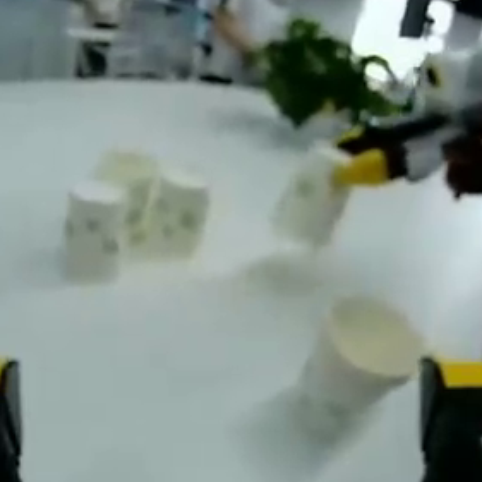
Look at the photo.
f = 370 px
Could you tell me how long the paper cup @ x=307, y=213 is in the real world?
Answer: 3.6 inches
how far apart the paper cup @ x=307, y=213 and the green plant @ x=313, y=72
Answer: 20.3 inches
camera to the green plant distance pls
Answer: 28.8 inches
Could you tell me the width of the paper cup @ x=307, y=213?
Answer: 2.2 inches
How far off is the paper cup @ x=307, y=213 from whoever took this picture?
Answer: 12.9 inches
